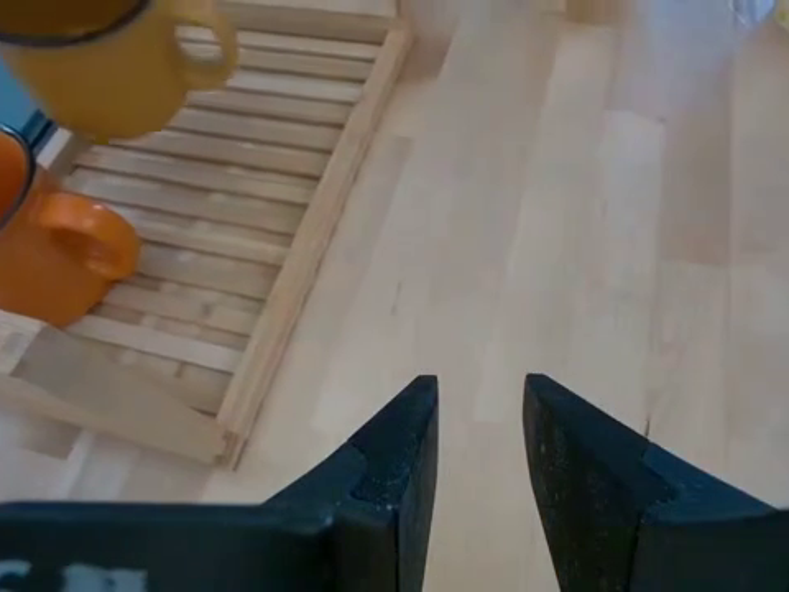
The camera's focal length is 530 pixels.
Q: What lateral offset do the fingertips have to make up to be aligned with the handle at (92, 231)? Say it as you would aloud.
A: twenty-one centimetres left
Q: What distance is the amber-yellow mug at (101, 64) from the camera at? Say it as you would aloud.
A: thirty-one centimetres
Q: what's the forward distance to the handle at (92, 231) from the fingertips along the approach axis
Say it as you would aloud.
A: twenty centimetres
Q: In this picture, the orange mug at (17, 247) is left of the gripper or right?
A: left
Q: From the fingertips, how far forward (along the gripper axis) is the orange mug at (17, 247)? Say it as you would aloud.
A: eighteen centimetres
